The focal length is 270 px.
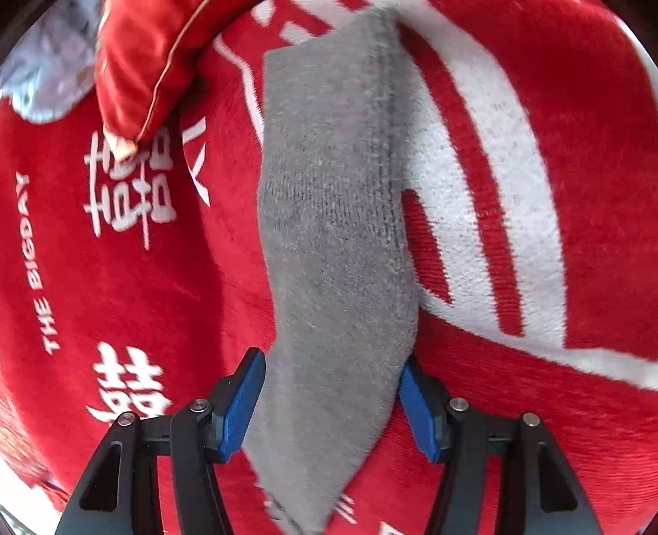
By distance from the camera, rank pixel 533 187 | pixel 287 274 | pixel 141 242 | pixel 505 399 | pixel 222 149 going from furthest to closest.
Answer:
1. pixel 141 242
2. pixel 222 149
3. pixel 287 274
4. pixel 505 399
5. pixel 533 187

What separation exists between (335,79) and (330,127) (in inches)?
0.81

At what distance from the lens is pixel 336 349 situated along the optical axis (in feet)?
0.427

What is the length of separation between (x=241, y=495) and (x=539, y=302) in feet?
1.929

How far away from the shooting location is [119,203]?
0.264 metres

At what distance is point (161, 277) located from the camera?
0.298 meters

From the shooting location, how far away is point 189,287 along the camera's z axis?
320 millimetres

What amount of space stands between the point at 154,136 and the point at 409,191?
357 mm

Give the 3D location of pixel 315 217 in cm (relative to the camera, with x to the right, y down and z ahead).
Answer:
(-0.6, -2.2, 11.5)

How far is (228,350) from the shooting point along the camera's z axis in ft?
1.124

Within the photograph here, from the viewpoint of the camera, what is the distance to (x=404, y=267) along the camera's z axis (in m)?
0.097

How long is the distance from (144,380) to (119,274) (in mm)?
154

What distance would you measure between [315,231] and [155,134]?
0.326 meters

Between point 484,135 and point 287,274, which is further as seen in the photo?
point 287,274

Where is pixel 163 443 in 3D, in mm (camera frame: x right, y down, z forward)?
(-52, 54, 57)

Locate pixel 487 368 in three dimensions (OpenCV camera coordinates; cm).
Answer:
(6.5, 4.0, 8.9)

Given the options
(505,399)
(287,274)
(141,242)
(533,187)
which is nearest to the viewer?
(533,187)

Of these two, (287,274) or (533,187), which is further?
(287,274)

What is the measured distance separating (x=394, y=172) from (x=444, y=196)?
0.019 m

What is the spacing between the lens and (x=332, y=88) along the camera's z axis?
0.088m

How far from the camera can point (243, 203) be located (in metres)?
0.196

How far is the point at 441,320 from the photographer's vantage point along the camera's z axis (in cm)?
10.3

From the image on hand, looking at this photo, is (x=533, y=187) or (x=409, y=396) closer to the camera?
(x=533, y=187)
